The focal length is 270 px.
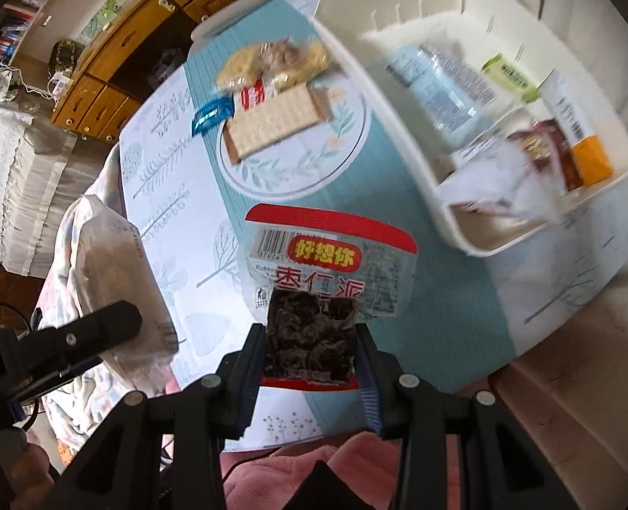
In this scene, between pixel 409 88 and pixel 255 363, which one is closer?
pixel 255 363

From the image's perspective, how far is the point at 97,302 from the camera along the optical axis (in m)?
0.094

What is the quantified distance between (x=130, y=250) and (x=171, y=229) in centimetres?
26.1

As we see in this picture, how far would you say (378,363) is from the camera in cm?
8.9

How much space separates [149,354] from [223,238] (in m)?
0.227

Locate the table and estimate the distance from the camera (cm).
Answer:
(438, 301), 22.8 cm

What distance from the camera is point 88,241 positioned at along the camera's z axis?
0.319 feet

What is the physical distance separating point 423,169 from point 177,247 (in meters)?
0.320

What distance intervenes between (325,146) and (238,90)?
156 millimetres

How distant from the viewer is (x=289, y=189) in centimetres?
28.3

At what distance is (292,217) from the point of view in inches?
4.74

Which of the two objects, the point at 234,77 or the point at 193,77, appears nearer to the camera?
the point at 234,77

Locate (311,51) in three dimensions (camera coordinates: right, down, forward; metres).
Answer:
(-0.001, -0.245, 0.250)

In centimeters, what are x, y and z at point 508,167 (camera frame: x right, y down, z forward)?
(13.0, -5.9, 13.4)

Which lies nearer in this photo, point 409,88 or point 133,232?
point 133,232

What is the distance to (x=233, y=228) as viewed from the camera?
0.304m

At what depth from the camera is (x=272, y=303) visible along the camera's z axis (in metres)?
0.110

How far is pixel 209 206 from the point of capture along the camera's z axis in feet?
1.046
